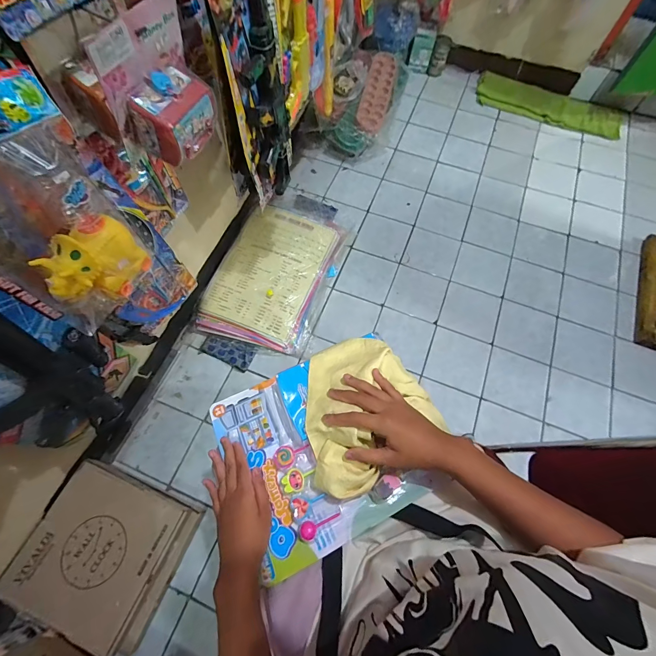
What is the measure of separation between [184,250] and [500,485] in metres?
0.974

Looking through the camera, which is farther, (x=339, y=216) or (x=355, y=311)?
(x=339, y=216)

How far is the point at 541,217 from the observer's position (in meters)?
1.322

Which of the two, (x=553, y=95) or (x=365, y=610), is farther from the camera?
(x=553, y=95)

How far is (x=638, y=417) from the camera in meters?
1.019

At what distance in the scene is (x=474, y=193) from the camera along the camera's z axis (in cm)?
137.2

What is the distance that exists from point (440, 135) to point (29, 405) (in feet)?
5.703

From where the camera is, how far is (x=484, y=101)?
153.4 cm

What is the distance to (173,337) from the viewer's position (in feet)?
3.572

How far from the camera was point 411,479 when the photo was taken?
415 mm

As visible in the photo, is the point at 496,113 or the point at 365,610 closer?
the point at 365,610

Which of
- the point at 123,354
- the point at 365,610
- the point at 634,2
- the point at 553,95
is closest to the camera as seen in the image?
the point at 365,610

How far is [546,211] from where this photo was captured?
1.331 metres

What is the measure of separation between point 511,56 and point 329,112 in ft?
3.194

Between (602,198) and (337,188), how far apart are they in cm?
110.0

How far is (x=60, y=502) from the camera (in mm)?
820

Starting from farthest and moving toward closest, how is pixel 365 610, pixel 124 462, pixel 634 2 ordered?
1. pixel 634 2
2. pixel 124 462
3. pixel 365 610

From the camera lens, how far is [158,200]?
2.491 feet

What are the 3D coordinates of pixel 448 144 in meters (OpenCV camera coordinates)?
(0.547, -0.832, 1.459)

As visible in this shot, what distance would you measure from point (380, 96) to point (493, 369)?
3.985 ft

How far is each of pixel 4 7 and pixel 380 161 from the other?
1264 mm

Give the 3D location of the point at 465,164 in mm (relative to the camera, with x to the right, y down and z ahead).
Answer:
(611, -729, 1431)

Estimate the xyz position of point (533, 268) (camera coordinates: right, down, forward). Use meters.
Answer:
(0.790, -0.229, 1.234)
